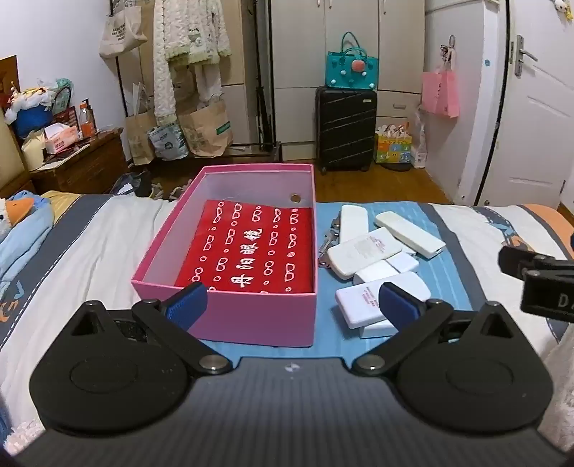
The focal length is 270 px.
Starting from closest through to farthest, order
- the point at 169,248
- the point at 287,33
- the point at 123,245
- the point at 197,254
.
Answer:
1. the point at 169,248
2. the point at 197,254
3. the point at 123,245
4. the point at 287,33

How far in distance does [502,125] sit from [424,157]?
71.8cm

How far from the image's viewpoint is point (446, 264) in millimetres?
386

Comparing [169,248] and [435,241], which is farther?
[435,241]

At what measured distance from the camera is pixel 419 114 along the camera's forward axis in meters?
1.577

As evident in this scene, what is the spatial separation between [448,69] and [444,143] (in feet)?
1.511

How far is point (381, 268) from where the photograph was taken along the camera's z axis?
1.232ft

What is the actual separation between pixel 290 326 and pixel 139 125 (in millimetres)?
1606

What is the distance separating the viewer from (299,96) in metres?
1.558

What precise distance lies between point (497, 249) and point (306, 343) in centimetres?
39.5

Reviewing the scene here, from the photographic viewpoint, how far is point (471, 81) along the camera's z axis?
3.283ft

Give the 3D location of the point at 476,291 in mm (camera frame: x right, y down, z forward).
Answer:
(285, 104, 330)

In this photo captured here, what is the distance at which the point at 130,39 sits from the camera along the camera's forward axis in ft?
3.451

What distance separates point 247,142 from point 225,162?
8.49 inches

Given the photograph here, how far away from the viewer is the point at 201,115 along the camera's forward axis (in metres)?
1.351

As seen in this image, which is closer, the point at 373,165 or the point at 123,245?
the point at 123,245

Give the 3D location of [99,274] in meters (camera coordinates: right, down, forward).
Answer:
(-0.355, 0.095, 0.402)

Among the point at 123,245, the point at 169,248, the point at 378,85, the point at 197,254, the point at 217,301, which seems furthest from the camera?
the point at 378,85

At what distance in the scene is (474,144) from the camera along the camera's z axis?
1122mm

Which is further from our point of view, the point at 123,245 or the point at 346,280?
the point at 123,245

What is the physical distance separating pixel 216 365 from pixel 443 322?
0.071m

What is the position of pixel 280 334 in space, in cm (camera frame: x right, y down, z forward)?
(-1.1, 12.4, 28.3)

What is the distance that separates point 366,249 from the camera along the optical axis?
407 mm
